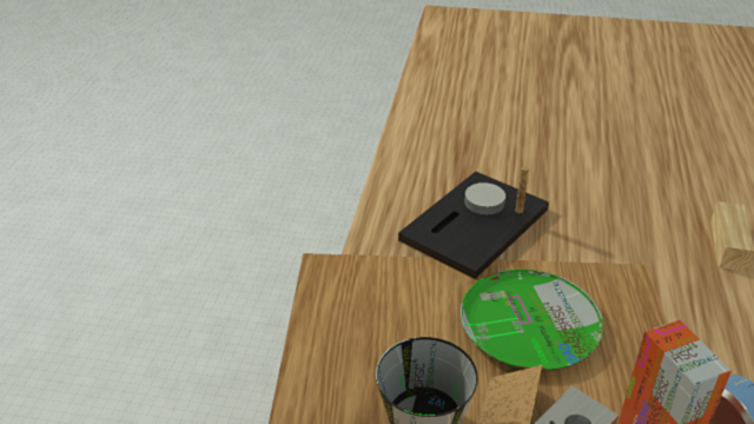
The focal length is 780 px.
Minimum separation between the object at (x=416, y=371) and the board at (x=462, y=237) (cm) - 17.4 cm
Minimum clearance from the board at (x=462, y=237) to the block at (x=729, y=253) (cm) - 19.8 cm
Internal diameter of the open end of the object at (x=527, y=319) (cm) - 14.6 cm
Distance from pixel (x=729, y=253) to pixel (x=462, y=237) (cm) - 30.3 cm
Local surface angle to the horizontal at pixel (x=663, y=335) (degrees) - 0 degrees
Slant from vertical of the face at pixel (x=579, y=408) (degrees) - 89 degrees
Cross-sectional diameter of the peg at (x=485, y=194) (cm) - 5.0 cm
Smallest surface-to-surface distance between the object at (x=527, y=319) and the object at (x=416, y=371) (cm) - 6.8 cm
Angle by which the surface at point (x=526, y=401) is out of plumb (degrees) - 53 degrees
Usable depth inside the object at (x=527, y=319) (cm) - 0.8 cm
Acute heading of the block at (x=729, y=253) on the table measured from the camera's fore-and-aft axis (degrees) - 13 degrees
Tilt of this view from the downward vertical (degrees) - 53 degrees
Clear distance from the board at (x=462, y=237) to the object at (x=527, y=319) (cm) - 1.2 cm
